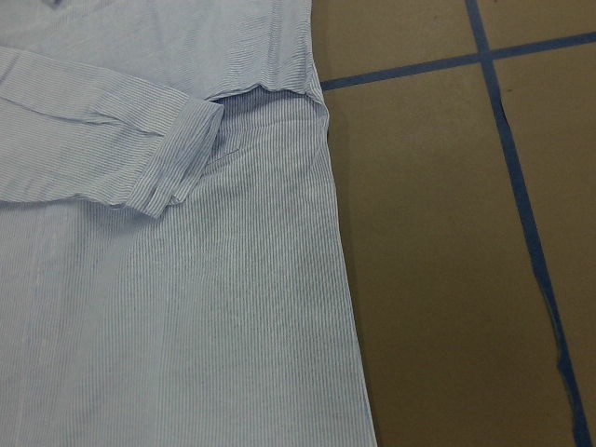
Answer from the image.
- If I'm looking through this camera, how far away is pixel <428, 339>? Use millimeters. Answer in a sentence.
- The picture puts pixel <428, 339> at a depth of 311 mm.
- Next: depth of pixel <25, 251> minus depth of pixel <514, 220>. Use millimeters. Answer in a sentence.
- The range offset of pixel <25, 251> beyond pixel <514, 220> is 70 mm.
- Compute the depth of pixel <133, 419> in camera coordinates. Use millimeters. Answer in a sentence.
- By my estimate, pixel <133, 419> is 328 mm from the camera.
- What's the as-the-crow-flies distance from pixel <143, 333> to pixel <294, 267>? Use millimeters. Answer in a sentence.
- The Euclidean distance from pixel <143, 333> to pixel <294, 267> measures 134 mm.
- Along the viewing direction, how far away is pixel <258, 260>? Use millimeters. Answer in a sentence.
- Pixel <258, 260> lies at roughly 351 mm from the camera.
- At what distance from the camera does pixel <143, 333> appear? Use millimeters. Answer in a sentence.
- The scene depth at pixel <143, 333> is 350 mm.
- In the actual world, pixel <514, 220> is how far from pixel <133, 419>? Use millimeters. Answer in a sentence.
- The real-world distance between pixel <514, 220> and pixel <133, 419> is approximately 327 mm.
